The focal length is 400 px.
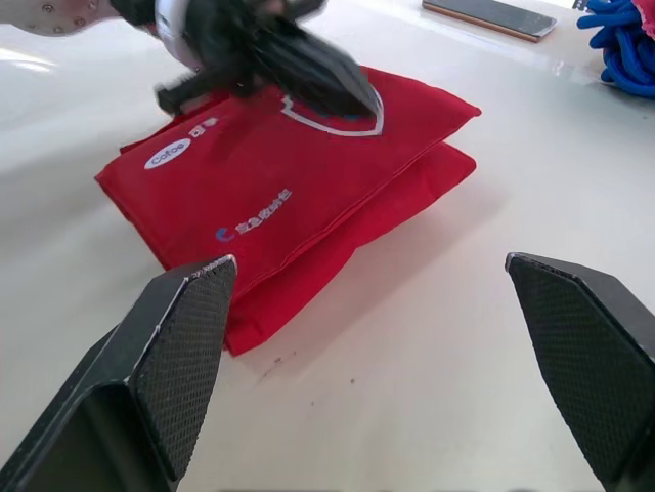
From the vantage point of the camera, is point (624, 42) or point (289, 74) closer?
point (289, 74)

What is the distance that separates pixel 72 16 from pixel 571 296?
31.0cm

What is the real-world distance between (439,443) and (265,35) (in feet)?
0.70

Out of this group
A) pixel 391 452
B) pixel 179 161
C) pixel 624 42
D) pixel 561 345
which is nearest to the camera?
pixel 561 345

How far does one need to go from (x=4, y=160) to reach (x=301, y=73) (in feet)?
0.86

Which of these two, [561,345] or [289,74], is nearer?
[561,345]

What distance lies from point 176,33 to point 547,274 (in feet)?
0.73

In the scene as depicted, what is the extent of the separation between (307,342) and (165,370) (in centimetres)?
14.5

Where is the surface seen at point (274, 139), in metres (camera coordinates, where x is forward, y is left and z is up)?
(0.232, 0.032, 0.062)

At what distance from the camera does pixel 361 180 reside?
0.21m

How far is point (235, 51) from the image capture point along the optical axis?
0.712 feet

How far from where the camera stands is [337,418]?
179mm

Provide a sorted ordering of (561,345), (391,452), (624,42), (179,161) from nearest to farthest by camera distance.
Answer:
(561,345) → (391,452) → (179,161) → (624,42)

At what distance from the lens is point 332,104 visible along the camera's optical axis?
8.31 inches

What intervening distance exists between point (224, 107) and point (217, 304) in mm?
195

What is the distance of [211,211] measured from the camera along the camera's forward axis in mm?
214

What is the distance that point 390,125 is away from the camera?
22.8 centimetres

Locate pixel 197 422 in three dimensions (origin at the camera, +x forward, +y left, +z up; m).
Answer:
(0.074, 0.025, -0.033)

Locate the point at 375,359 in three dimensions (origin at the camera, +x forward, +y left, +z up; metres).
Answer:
(0.198, -0.022, -0.055)

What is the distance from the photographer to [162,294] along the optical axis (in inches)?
2.84

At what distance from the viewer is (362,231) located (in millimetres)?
221

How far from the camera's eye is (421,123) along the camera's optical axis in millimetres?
226

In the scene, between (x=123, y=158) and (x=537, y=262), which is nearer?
(x=537, y=262)
